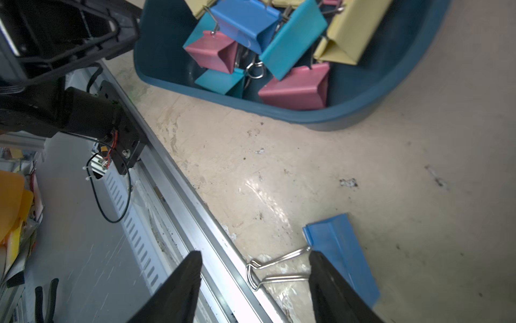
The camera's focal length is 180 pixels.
* **fingertip-to-blue clip at pixel (296, 36) distance:** 14.5 centimetres
* **the teal clip at pixel (226, 84) L-R distance from jaws:** Left 3.0 centimetres
* **Up/down (gripper camera) from the gripper axis to the teal clip at pixel (226, 84):** Up
* **measured depth of the teal clip at pixel (226, 84):** 18.0 centimetres
